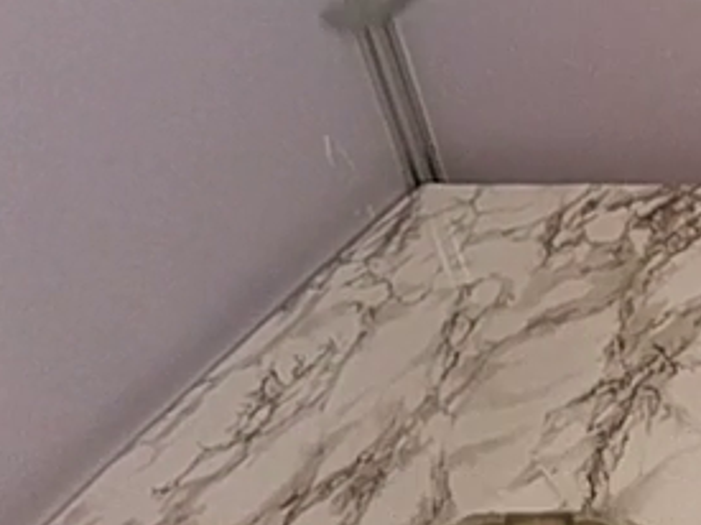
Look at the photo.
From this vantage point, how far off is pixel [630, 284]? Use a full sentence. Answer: Pixel [630, 284] is at a depth of 630mm.
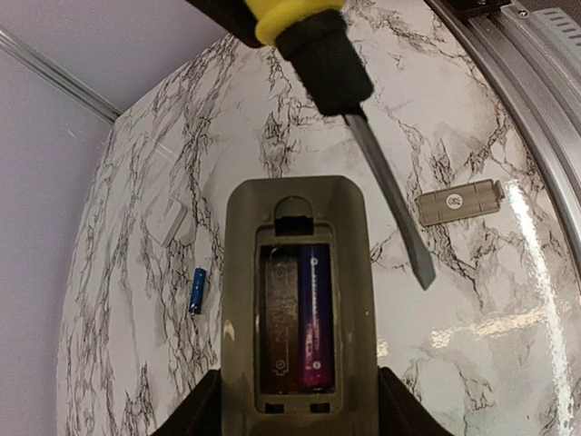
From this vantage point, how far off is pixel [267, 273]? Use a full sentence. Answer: Pixel [267, 273] is at a depth of 95mm.
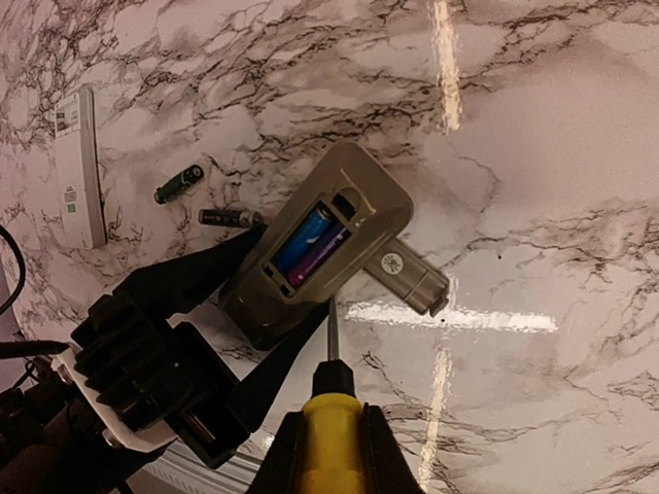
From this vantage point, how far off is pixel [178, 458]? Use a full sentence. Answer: Pixel [178, 458] is at a depth of 330mm.
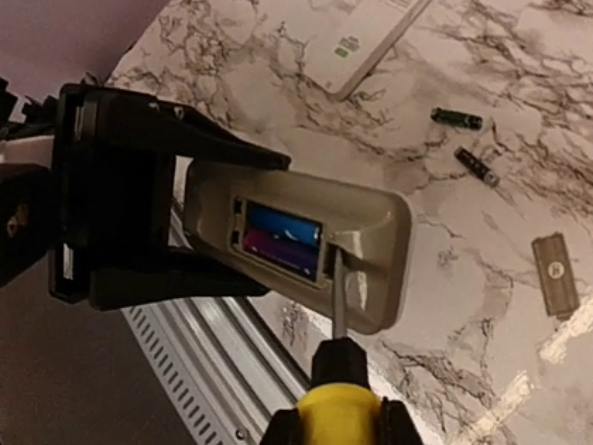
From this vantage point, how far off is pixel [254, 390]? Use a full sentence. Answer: Pixel [254, 390] is at a depth of 410mm.
